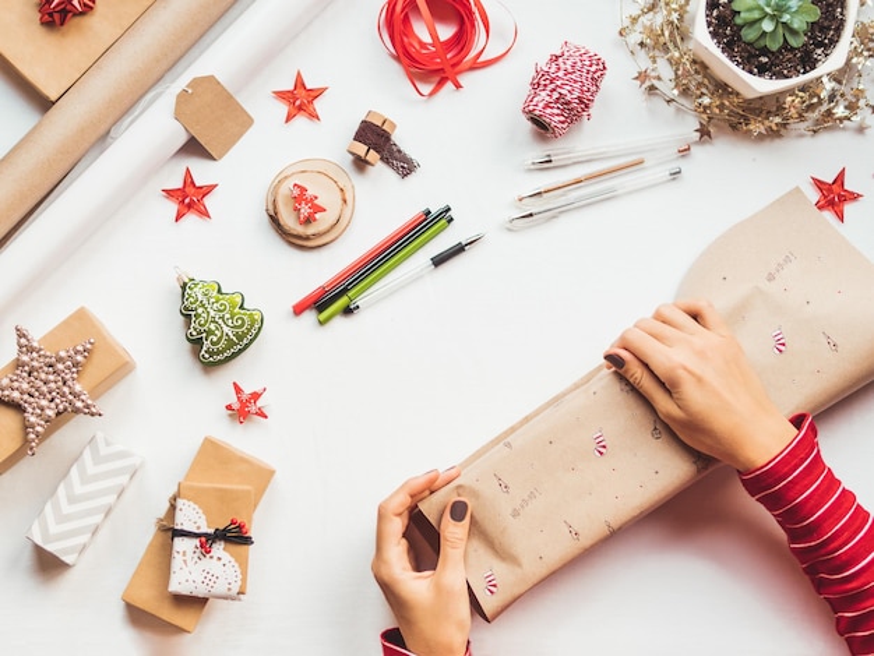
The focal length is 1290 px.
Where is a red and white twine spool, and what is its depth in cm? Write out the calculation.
Location: (564, 90)
Edges: (538, 129), (591, 50)
Size in pixels = √((591 - 538)² + (129 - 50)²) = 95 px
Real size ≈ 7.8 cm
Depth = focal length · real size / size in pixels = 1290 · 7.8 / 95 = 105.9 cm
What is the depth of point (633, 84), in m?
1.114
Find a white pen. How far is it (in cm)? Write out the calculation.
Location: (592, 197)
Edges: (507, 225), (682, 169)
Size in pixels = √((682 - 507)² + (225 - 169)²) = 184 px
Real size ≈ 15.6 cm
Depth = focal length · real size / size in pixels = 1290 · 15.6 / 184 = 109.4 cm
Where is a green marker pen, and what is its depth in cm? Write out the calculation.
Location: (383, 270)
Edges: (319, 321), (451, 217)
Size in pixels = √((451 - 319)² + (321 - 217)²) = 168 px
Real size ≈ 14.2 cm
Depth = focal length · real size / size in pixels = 1290 · 14.2 / 168 = 109.0 cm
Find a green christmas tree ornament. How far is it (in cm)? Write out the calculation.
Location: (217, 320)
Edges: (178, 270), (243, 351)
Size in pixels = √((243 - 178)² + (351 - 270)²) = 104 px
Real size ≈ 8.6 cm
Depth = focal length · real size / size in pixels = 1290 · 8.6 / 104 = 106.7 cm
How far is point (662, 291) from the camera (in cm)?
109.7
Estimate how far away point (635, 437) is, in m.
1.013
